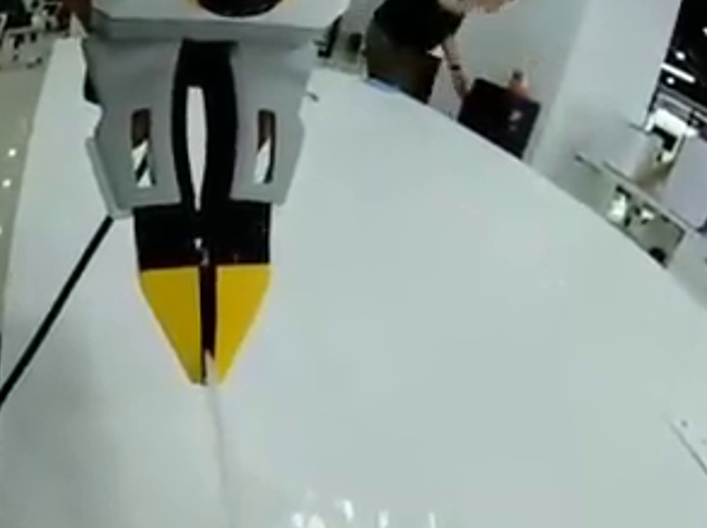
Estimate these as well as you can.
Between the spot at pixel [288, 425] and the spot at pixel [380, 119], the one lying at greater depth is the spot at pixel [380, 119].
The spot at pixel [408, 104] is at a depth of 1.570 metres.
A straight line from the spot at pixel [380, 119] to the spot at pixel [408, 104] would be 0.421 metres long.
